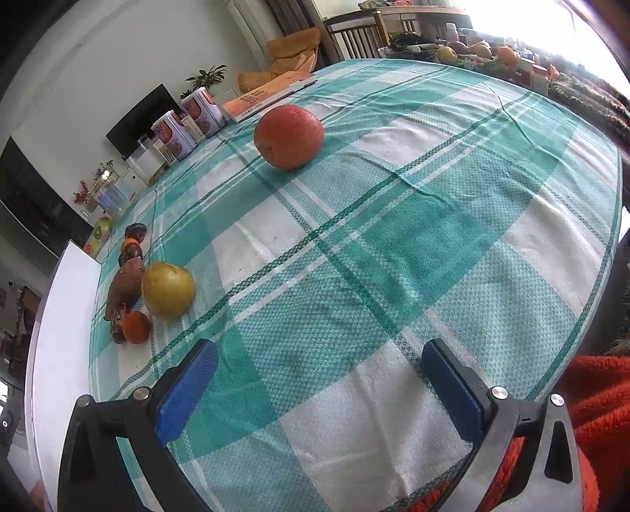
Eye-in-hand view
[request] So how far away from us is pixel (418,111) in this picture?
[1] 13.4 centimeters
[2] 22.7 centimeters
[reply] 2
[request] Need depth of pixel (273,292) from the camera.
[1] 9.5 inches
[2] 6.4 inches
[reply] 2
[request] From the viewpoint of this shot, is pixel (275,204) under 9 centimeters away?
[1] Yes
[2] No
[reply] 2
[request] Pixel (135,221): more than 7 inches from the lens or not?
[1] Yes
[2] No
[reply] 1
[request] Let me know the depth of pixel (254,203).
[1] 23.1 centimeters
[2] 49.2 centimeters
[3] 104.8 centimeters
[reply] 1
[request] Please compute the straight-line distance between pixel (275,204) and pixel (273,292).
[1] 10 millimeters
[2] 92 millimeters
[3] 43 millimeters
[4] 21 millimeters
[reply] 2
